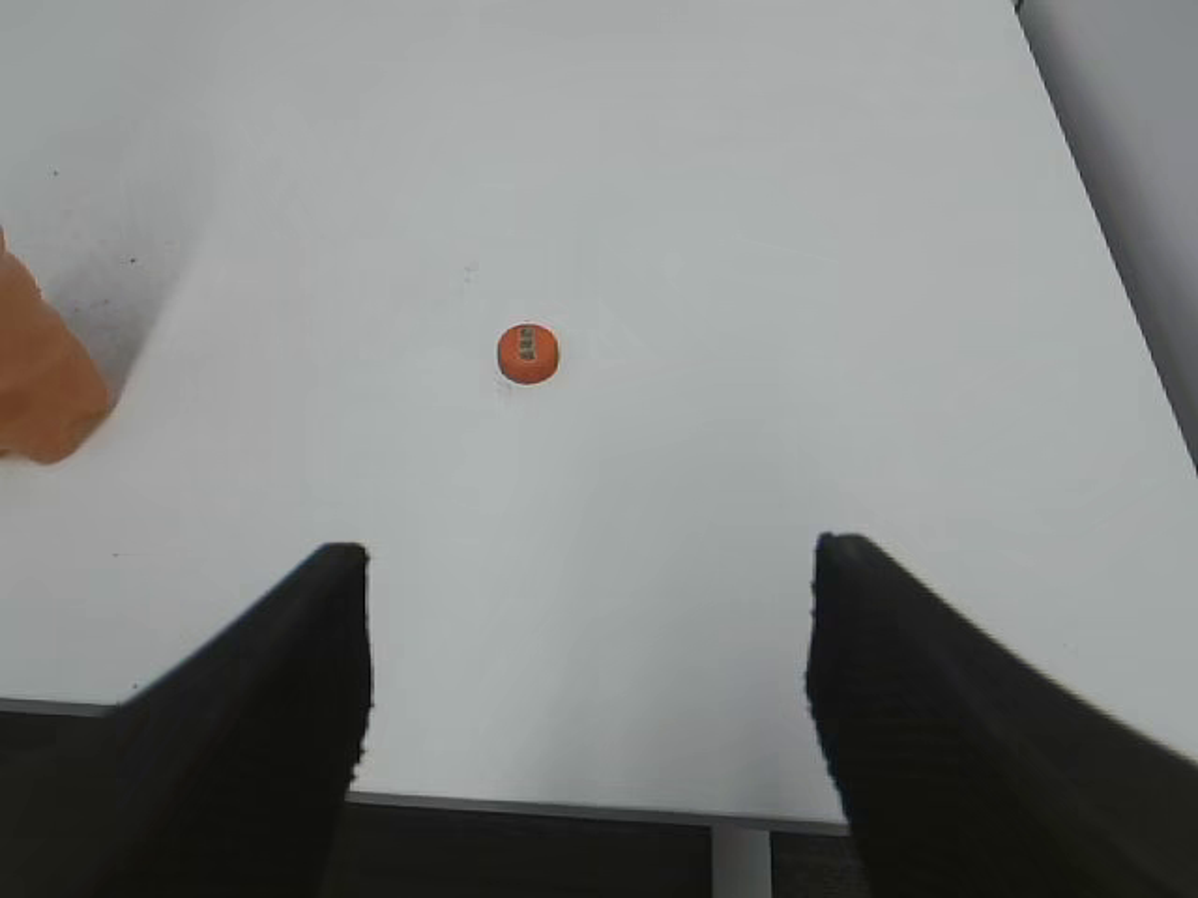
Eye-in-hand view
the orange cap distance to camera - 42.4 cm
viewer distance to the orange bottle near column 57, row 401 - 38.0 cm
the orange cap width - 2.8 cm
3D dist the orange cap near column 530, row 354 to the orange bottle near column 57, row 401 - 19.7 cm
